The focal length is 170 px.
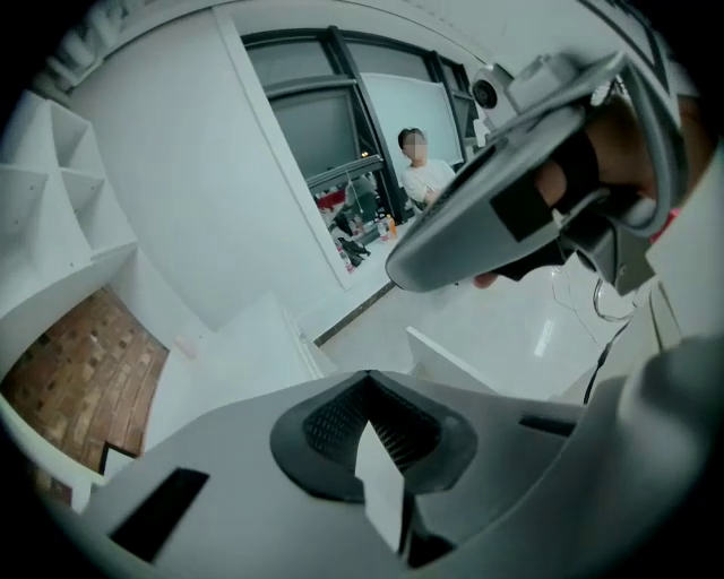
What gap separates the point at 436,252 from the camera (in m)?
0.066

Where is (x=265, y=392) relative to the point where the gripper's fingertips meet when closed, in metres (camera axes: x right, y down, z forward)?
(-0.237, 0.193, 0.218)

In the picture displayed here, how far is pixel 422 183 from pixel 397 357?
129.8 cm

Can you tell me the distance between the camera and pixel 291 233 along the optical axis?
0.972 metres

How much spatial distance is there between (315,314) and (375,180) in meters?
1.491

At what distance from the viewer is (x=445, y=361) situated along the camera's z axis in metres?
0.298

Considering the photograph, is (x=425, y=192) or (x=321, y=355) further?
(x=425, y=192)

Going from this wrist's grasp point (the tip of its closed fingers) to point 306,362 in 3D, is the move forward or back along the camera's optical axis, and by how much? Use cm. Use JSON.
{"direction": "forward", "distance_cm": 31.5}

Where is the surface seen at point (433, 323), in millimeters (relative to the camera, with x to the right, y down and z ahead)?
(513, 273, 1196)

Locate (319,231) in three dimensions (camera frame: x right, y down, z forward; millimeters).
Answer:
(-290, -364, 1065)

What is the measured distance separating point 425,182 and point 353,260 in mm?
846

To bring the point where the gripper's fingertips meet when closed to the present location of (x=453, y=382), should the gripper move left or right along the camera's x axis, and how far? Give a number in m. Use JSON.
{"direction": "right", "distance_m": 0.186}

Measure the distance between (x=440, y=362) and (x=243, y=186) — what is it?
1.138 meters

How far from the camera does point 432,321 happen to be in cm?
121.2

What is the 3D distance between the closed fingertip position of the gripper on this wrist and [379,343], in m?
1.185

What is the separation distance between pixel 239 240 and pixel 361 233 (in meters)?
1.262

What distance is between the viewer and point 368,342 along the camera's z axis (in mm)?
1271

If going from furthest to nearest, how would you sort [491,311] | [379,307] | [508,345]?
[379,307] → [491,311] → [508,345]

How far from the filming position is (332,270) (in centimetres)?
122.6

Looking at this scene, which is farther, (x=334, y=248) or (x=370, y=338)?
(x=370, y=338)

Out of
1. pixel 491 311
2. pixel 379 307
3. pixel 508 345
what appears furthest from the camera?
pixel 379 307

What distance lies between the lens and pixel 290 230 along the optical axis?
0.962 m

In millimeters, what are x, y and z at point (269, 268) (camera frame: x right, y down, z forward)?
(-574, -113, 962)

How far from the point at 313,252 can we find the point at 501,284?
1486mm

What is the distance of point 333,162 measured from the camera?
139.1 centimetres

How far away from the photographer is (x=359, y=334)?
1349 mm

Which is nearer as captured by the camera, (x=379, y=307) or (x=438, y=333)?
(x=438, y=333)
